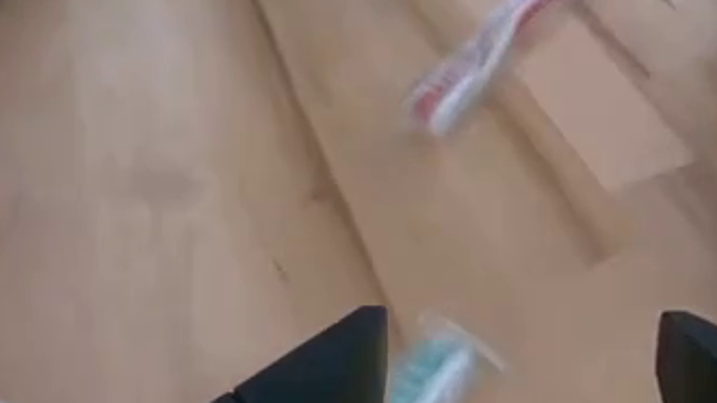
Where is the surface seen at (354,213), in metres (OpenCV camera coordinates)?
(-0.001, 0.005, 0.275)

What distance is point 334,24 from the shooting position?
1.161 ft

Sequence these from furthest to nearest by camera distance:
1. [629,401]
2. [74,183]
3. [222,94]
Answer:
[222,94] > [74,183] > [629,401]

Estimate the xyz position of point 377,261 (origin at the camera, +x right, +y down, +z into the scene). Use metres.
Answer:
(0.008, 0.022, 0.258)

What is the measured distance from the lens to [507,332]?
0.23m

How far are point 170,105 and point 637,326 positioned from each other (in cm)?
22.3

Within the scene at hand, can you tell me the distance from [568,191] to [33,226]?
0.21 m

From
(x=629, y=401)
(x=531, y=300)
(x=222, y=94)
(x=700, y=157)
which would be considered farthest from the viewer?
(x=222, y=94)

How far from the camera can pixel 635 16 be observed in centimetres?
32.4

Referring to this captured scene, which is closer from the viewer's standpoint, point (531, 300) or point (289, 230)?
point (531, 300)

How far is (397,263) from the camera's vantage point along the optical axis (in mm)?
256

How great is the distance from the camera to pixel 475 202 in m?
0.27

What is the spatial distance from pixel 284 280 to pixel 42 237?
3.96 inches

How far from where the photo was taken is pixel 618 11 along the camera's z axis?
12.94 inches

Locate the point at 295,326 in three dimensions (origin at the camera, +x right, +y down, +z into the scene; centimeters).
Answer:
(-2.0, 4.3, 24.6)

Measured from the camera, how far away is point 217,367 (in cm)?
24.1

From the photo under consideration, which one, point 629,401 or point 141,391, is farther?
point 141,391

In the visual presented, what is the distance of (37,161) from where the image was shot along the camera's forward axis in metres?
0.32

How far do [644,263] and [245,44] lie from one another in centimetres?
21.5

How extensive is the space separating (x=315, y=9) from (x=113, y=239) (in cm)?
15.4

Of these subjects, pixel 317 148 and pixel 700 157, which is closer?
pixel 700 157

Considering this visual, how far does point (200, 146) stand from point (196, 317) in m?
0.09

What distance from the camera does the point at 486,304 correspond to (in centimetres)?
23.9
